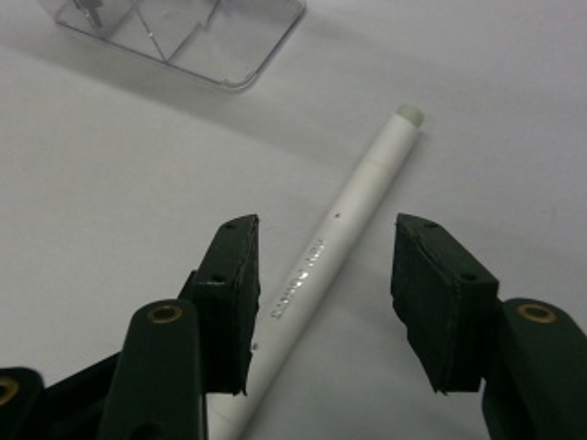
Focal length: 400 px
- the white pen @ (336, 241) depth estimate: 5.3 inches
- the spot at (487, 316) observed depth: 2.7 inches
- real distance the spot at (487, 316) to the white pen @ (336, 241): 2.8 inches
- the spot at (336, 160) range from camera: 6.0 inches
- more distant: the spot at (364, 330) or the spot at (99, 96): the spot at (99, 96)
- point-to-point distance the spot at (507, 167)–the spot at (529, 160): 0.3 inches
